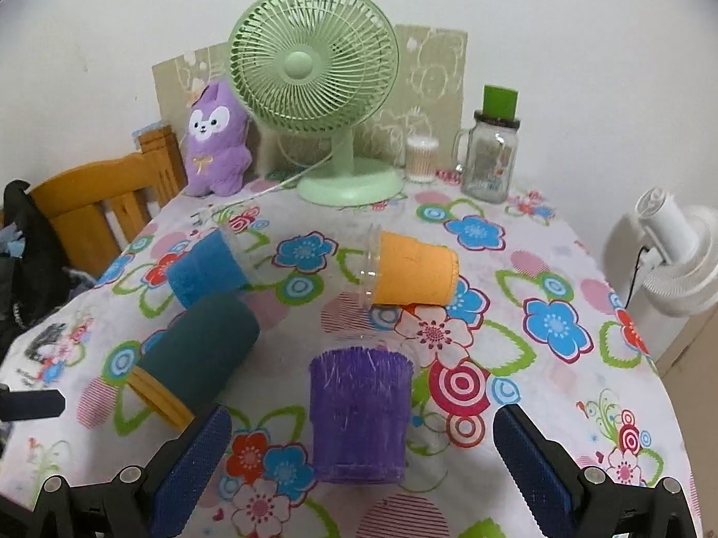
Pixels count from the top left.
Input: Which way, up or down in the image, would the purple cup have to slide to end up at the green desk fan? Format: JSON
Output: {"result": "up"}
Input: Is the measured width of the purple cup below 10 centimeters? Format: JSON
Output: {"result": true}
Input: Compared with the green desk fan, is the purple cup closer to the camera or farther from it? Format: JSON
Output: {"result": "closer"}
